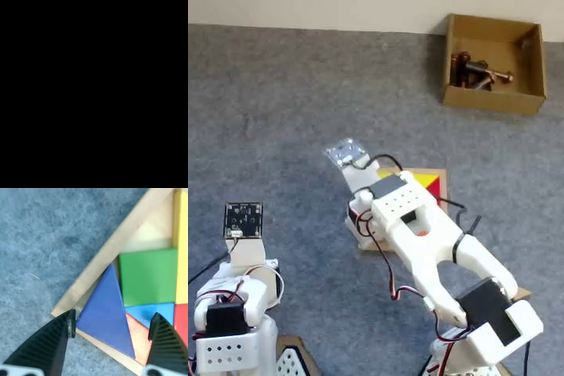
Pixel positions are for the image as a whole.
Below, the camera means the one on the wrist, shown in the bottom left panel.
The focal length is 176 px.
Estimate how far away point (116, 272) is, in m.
0.117
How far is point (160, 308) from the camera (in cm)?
11.9
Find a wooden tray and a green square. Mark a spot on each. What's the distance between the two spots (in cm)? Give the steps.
Wooden tray: at (113, 242), depth: about 10.9 cm
Green square: at (147, 276), depth: about 11.3 cm
Gap in the image plane: about 3.0 cm
Depth gap = 11.3 - 10.9 = 0.4 cm
Straight-line distance = sqrt(gap in the image plane^2 + depth gap^2) = sqrt(3.0^2 + 0.4^2) = 3.0 cm
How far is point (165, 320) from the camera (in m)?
0.107
